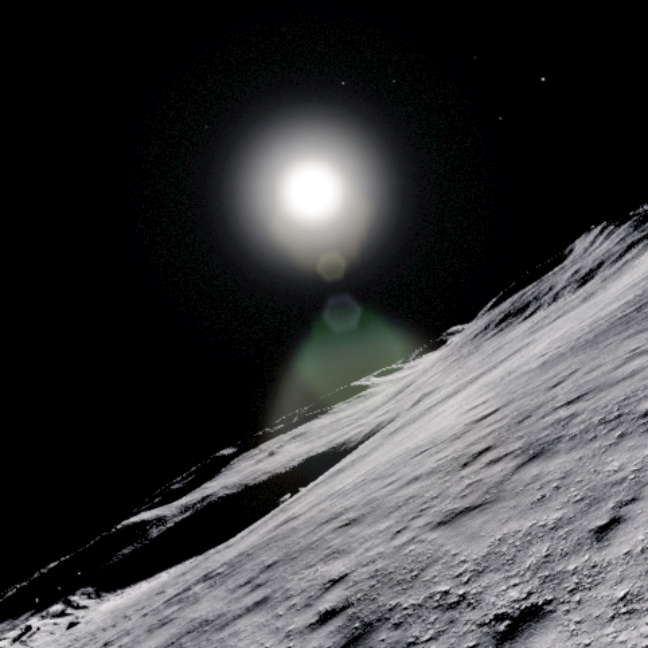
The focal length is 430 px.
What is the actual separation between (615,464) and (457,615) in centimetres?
276

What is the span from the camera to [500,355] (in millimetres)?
67818

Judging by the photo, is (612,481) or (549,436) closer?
(612,481)

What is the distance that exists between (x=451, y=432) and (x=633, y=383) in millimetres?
6562

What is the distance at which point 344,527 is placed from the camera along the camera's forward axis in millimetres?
10295

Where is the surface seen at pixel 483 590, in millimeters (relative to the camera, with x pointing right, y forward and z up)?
(1678, 4709, -2757)

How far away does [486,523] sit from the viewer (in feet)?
20.1

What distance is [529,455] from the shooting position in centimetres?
765

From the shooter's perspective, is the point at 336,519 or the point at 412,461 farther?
the point at 412,461

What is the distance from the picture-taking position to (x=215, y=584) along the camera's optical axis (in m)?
12.8

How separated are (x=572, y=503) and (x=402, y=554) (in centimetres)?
274

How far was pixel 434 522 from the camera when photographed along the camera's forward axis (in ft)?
24.0

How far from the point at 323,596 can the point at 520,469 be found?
3.75m

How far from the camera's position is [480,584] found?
485cm

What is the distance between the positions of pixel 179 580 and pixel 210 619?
46.5 m

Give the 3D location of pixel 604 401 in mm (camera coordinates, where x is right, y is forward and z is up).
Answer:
(5165, 7899, -1389)

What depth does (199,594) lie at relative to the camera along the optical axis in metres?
12.7

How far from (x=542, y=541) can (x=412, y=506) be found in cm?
420

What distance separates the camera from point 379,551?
24.7ft

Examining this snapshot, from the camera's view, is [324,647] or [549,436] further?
[549,436]

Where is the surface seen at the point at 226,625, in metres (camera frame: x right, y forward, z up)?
(-1.78, 8.62, -5.57)

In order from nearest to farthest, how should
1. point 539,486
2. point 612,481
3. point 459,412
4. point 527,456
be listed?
point 612,481 < point 539,486 < point 527,456 < point 459,412

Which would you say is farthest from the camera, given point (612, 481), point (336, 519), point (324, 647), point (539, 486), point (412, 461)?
point (412, 461)
